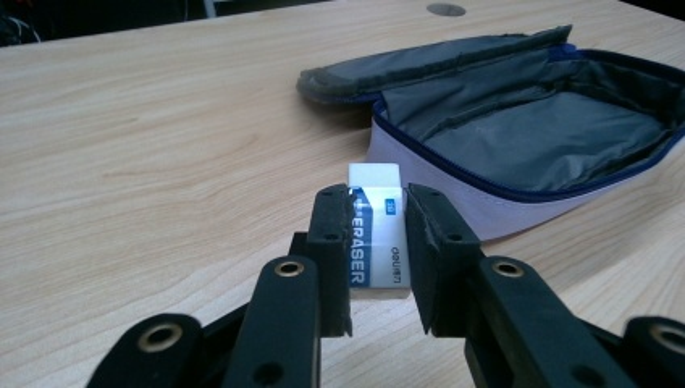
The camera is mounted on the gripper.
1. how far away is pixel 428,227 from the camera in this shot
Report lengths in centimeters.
8.5cm
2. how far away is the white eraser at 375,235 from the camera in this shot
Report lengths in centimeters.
10.8cm
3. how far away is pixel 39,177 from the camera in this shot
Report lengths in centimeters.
21.6cm
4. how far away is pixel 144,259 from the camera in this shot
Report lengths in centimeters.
17.7cm
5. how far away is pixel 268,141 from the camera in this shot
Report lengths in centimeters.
24.7cm
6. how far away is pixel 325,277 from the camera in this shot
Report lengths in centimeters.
7.7cm
